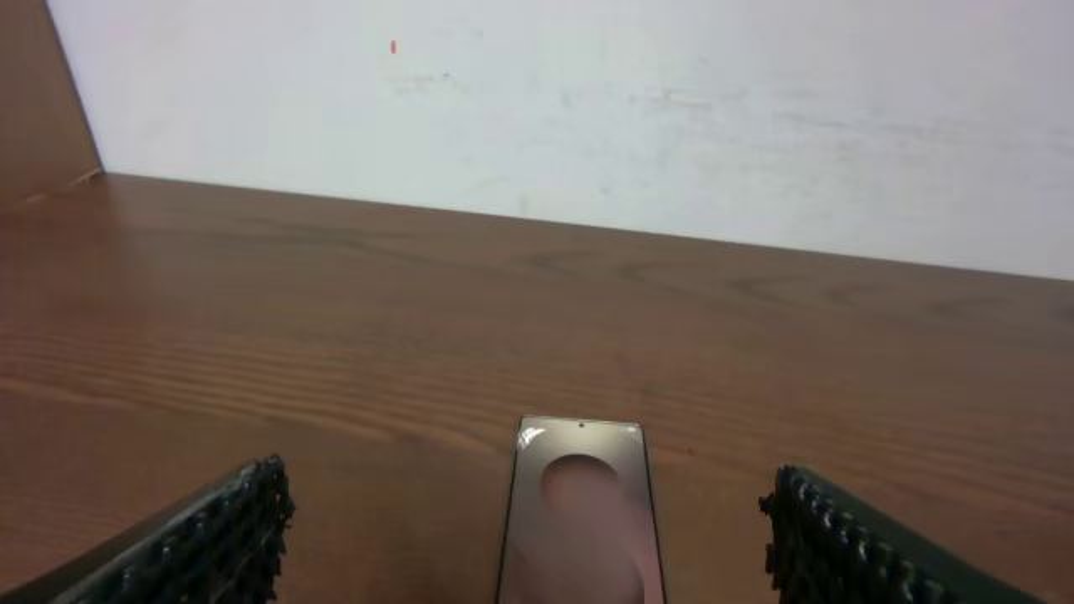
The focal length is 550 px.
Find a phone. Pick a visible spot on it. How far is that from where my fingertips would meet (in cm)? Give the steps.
Where the fingertips would meet: pixel (536, 495), depth ≈ 9.5 cm
Phone: pixel (579, 556), depth ≈ 26.8 cm
Ahead = object depth - fingertip depth = 26.8 - 9.5 = 17.3 cm
Right of the fingertips ≈ 2.0 cm
Down from the fingertips ≈ 9.2 cm
Total distance = sqrt(ahead^2 + right^2 + down^2) = sqrt(17.3^2 + 2.0^2 + 9.2^2) = 19.7 cm
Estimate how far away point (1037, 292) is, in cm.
57.4
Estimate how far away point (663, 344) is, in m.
0.429
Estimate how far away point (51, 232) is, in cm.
49.6
